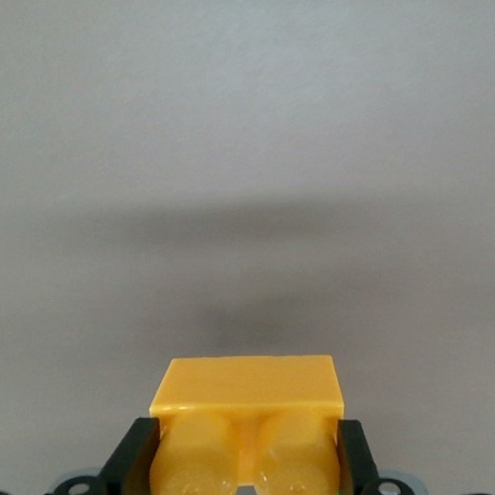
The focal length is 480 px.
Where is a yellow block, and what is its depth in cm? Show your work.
Position in the image: (245, 419)
Edge pixels: (162, 438), (336, 435)
Size in the image = sqrt((336 - 162)^2 + (438 - 435)^2) = 174 px
True size ≈ 5.3 cm
Distance = focal length * true size / size in the image = 480 * 5.3 / 174 = 14.6 cm
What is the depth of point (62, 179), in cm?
33.9
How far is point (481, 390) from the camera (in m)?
0.397
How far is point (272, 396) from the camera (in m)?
0.159
